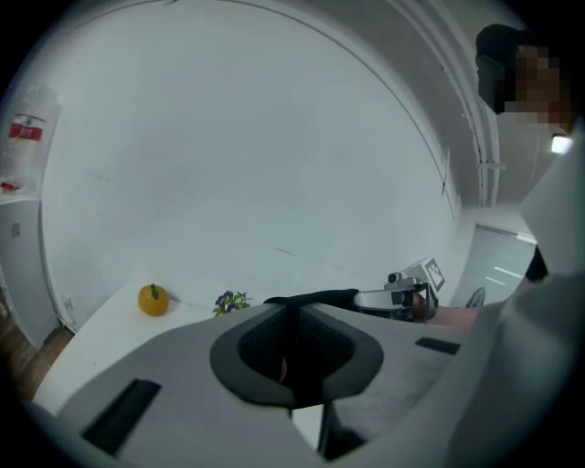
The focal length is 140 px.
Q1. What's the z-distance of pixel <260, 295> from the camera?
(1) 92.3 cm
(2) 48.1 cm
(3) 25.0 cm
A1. (2) 48.1 cm

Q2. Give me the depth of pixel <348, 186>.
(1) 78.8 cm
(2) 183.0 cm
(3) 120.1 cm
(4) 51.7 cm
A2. (4) 51.7 cm

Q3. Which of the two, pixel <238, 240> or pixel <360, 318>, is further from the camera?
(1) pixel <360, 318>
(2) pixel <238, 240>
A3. (2) pixel <238, 240>

